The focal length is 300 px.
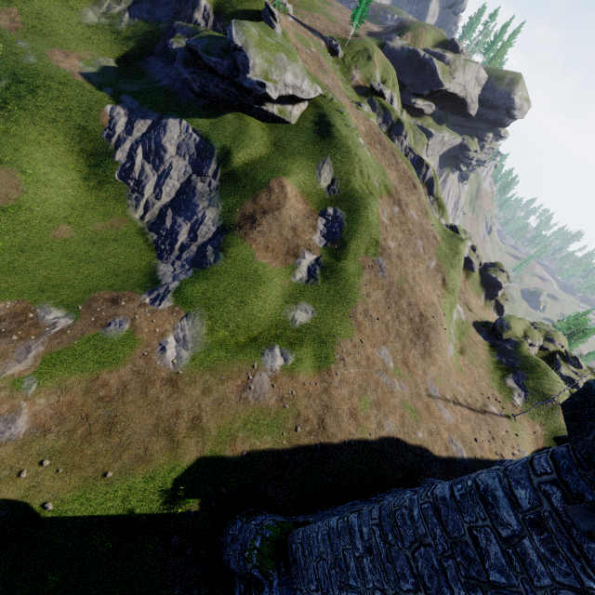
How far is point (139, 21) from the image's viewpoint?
3869cm

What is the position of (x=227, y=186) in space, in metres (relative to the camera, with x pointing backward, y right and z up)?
(-31.14, -7.35, 11.63)

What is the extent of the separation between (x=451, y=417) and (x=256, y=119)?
121ft

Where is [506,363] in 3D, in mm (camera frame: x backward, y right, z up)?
(-34938, 24511, -7697)

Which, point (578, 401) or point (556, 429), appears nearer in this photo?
point (578, 401)

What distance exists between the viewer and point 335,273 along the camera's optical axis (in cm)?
2823

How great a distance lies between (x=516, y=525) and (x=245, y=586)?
1216cm

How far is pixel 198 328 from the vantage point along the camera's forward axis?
2162cm

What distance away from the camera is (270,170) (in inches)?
1260

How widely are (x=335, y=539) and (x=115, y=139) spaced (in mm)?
38309

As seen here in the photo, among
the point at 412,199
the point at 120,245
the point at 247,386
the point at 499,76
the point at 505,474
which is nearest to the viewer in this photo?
the point at 505,474

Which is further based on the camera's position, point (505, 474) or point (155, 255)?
point (155, 255)

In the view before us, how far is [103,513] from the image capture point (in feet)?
43.1

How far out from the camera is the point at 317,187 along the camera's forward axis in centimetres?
3403

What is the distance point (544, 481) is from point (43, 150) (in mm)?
40726

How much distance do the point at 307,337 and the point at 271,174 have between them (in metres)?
18.5

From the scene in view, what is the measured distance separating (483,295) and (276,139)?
149 ft

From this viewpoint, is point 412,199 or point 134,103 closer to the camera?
point 134,103

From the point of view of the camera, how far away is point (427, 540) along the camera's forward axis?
6.80m

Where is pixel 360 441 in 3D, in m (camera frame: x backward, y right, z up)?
(-19.05, 4.02, -9.20)

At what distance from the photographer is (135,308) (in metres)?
21.2

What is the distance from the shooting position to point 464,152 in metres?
78.5

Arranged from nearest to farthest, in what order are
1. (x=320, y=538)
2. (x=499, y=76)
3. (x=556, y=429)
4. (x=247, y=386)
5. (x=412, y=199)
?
(x=320, y=538), (x=247, y=386), (x=556, y=429), (x=412, y=199), (x=499, y=76)
